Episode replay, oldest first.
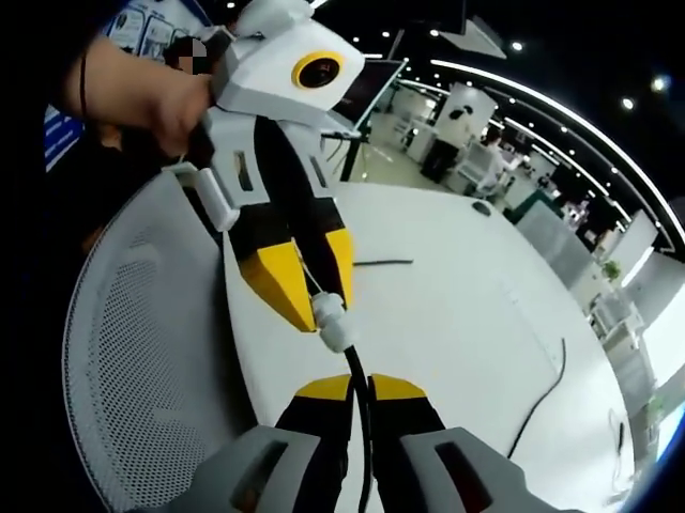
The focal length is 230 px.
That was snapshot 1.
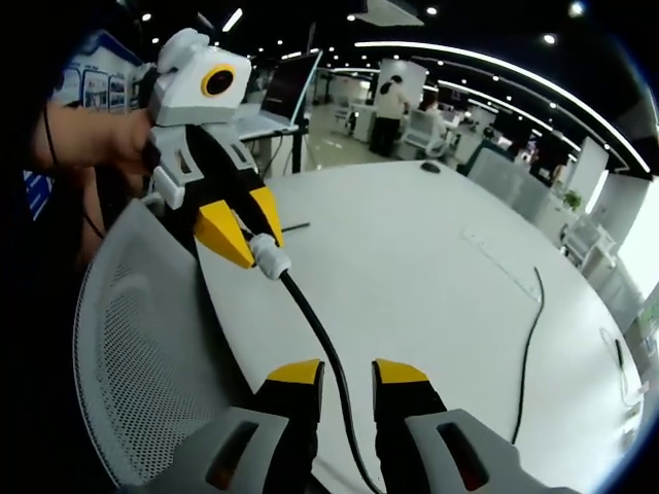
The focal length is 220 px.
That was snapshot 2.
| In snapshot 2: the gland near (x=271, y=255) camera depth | 4.7 inches |
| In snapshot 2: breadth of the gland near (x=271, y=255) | 0.7 inches |
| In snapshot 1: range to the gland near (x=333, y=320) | 4.2 inches |
